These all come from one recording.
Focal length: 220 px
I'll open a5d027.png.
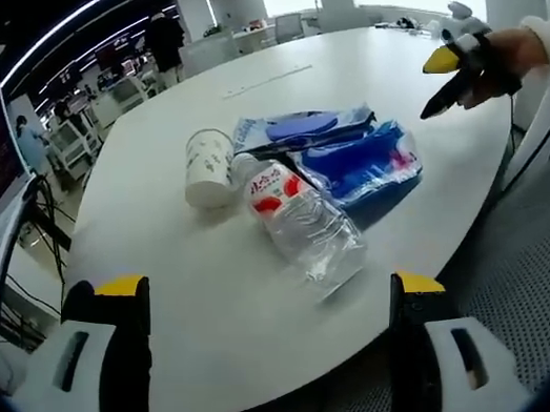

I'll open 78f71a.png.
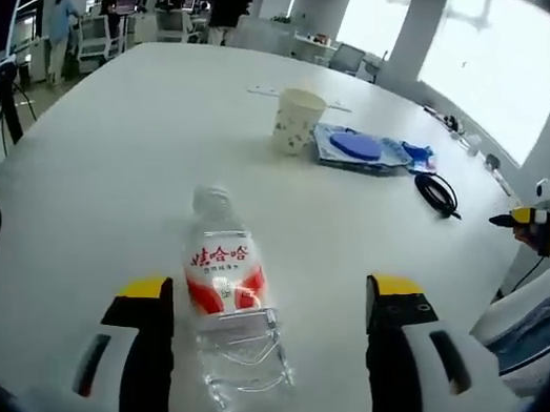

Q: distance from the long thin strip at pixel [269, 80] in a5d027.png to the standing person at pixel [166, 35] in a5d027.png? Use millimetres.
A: 2343 mm
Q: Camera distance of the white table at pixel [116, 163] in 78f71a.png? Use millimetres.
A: 221 mm
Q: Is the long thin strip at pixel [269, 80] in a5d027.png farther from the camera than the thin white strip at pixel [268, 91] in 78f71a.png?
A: Yes
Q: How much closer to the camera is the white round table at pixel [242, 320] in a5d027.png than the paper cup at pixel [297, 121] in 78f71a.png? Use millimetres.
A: 119 mm
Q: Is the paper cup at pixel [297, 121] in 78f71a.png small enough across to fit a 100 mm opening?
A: Yes
